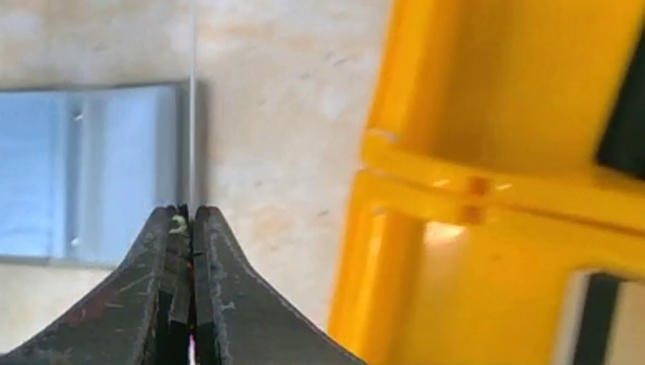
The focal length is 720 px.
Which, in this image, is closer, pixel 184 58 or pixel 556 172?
pixel 556 172

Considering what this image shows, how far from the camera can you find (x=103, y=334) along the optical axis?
0.266 feet

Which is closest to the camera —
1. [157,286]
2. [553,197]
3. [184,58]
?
[157,286]

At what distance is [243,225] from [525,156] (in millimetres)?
137

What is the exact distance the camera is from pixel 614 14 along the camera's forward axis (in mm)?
309

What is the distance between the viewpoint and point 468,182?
25.1 centimetres

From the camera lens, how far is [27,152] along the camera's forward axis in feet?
1.285

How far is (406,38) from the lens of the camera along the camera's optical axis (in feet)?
0.976

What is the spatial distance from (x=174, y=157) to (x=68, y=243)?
0.086 m

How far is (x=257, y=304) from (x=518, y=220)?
0.168m

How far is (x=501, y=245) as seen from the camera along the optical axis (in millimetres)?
320

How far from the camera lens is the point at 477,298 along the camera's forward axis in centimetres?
32.3

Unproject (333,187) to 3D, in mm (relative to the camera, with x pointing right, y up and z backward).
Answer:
(4, -2, -351)

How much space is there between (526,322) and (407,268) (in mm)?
52

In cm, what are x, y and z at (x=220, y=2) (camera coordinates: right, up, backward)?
(-5.4, 9.6, -37.1)

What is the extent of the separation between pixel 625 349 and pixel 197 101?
22.3 centimetres

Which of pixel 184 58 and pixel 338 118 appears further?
pixel 184 58

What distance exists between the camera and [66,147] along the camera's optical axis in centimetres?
38.9

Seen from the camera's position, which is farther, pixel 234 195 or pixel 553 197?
pixel 234 195

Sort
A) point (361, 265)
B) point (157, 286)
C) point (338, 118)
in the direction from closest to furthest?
point (157, 286) < point (361, 265) < point (338, 118)

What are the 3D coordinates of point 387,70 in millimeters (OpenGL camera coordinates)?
(26, 47, -304)

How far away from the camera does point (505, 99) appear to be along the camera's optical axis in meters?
0.323

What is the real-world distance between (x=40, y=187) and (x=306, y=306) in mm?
166
